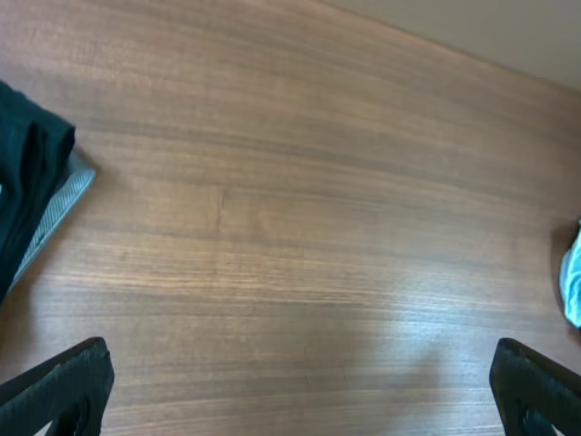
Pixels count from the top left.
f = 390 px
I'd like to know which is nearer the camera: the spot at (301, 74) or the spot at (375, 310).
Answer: the spot at (375, 310)
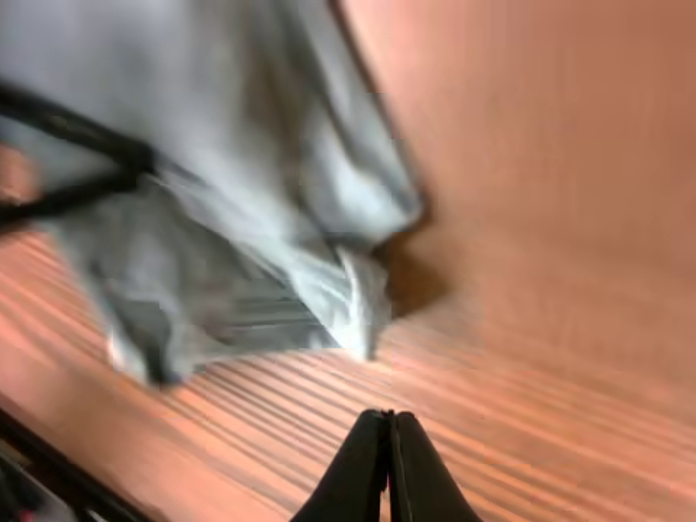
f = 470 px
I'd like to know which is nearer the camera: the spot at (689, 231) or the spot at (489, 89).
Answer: the spot at (689, 231)
